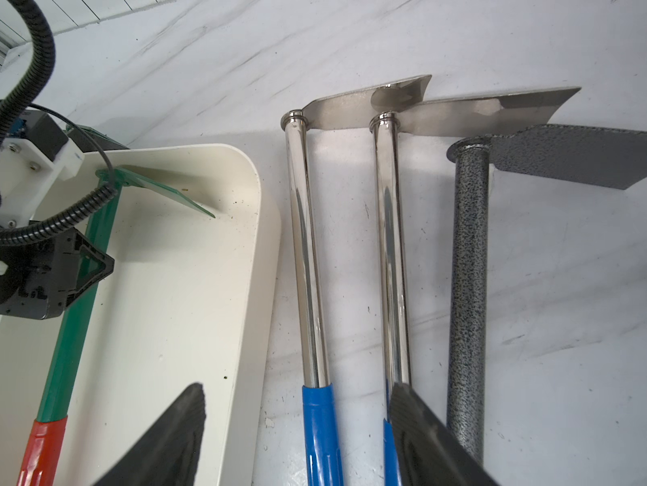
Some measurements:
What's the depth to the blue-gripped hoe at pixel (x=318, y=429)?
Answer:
0.211 m
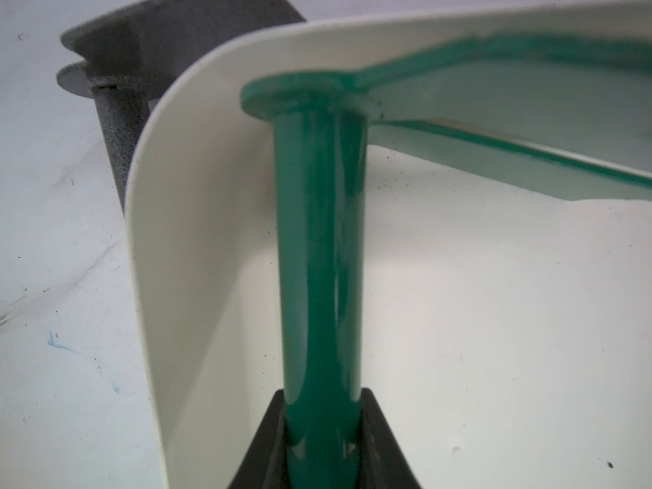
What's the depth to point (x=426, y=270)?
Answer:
0.147 m
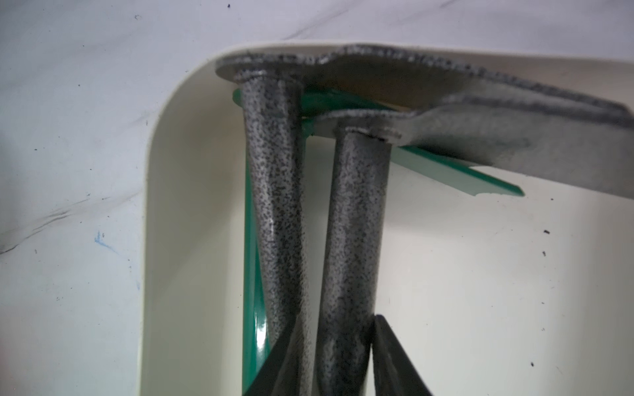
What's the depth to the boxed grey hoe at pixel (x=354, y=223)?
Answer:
0.079 m
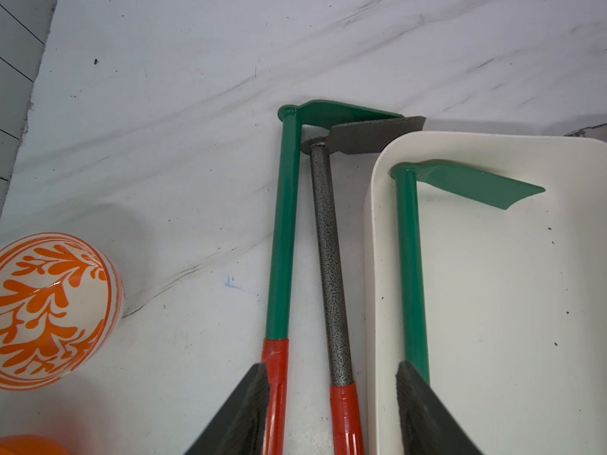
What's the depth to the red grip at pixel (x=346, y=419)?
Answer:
0.227 m
